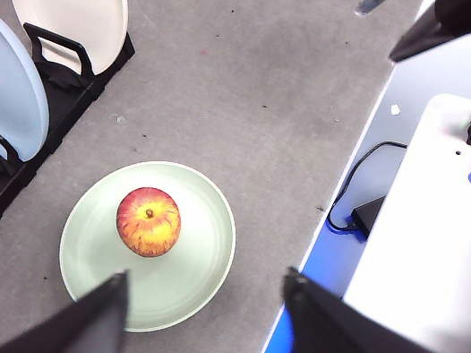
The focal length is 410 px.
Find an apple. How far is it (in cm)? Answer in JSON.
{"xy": [149, 220], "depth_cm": 40.8}
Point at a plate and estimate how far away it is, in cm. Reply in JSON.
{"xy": [201, 244], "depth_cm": 47.2}
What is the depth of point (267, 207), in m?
0.484
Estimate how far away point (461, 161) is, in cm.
47.1
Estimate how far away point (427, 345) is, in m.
0.400
